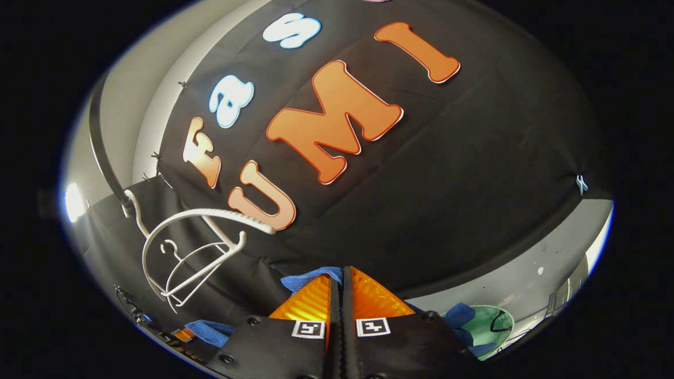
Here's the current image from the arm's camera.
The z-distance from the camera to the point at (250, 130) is 59.5 cm.
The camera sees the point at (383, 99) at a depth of 49.4 cm.
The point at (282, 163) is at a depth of 62.8 cm.
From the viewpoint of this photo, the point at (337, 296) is 9.6 cm away.
